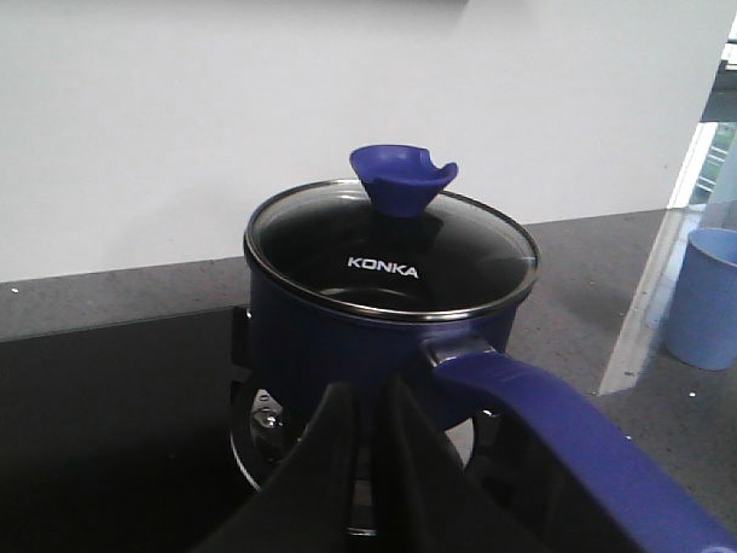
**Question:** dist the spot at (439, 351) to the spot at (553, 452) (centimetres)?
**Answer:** I'd say 8.9 centimetres.

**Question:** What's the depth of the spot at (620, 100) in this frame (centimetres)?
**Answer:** Around 71.2 centimetres.

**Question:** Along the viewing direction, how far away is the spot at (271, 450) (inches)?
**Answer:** Roughly 14.9 inches.

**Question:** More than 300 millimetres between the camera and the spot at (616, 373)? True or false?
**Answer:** true

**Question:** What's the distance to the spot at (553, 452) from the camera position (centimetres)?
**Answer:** Roughly 19.9 centimetres.

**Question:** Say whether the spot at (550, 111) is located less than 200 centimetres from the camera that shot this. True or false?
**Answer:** true

